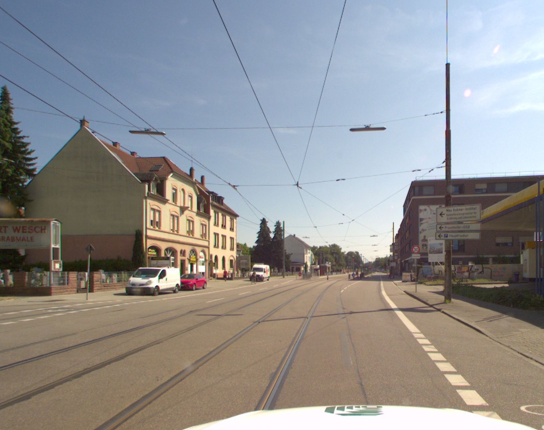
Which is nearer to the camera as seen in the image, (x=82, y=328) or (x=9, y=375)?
(x=9, y=375)

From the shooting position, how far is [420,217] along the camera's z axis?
59.4 metres

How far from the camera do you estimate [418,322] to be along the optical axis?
31.6 feet

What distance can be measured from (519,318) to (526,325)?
3.66 feet

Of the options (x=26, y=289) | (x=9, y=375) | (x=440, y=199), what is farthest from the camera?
(x=440, y=199)

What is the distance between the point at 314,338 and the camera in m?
7.54

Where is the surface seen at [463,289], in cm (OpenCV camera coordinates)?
(1147, 431, 1907)

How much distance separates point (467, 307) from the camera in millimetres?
12247

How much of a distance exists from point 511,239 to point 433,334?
192 ft

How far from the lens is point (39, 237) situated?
999 inches

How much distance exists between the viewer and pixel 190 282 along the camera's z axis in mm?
32022

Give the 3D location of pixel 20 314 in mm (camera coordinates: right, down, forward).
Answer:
(-8700, 3647, 14379)

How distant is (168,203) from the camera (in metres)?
44.9

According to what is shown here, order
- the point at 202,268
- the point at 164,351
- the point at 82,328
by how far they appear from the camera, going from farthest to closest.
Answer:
the point at 202,268 → the point at 82,328 → the point at 164,351

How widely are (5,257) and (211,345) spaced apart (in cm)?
4069

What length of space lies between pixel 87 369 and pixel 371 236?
6953cm

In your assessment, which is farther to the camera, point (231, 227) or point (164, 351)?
point (231, 227)

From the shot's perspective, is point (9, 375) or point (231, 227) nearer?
point (9, 375)

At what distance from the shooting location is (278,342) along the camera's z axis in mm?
7358

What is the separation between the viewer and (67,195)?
41940 mm

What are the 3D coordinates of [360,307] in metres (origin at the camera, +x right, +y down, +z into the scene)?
(3.61, 3.73, 13.75)

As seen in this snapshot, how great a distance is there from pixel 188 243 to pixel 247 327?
132 feet

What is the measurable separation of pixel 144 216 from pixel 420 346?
37.2 metres
